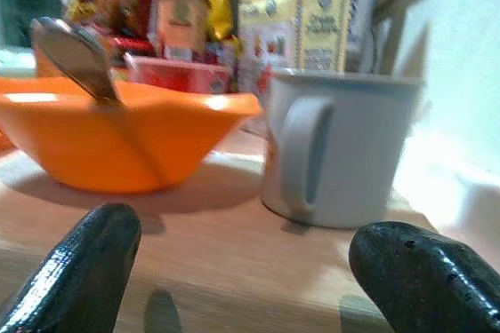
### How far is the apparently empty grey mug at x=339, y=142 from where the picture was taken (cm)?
17.3 cm

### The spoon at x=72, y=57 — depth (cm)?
11.6 cm

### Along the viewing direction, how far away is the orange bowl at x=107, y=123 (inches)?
6.1 in

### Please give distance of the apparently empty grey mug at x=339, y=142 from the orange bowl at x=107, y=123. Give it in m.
0.108 m

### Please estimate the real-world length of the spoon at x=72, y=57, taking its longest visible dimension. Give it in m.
0.034 m

